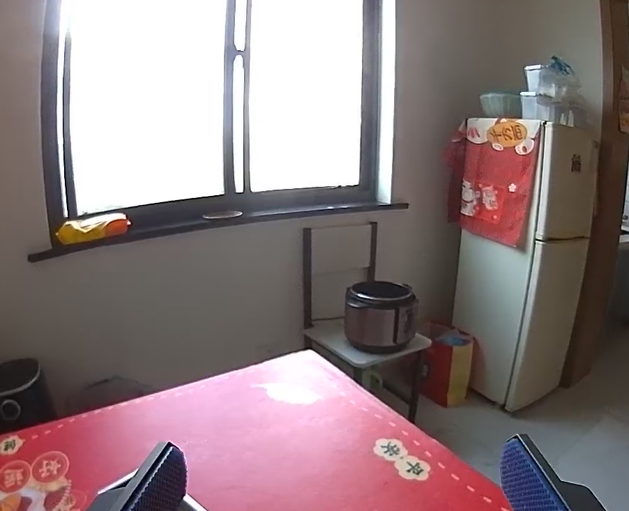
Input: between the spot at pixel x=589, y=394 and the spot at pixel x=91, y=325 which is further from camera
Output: The spot at pixel x=589, y=394.
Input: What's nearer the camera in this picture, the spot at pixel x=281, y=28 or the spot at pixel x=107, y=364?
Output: The spot at pixel x=107, y=364.
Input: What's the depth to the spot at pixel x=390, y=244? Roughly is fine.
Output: About 197 cm.
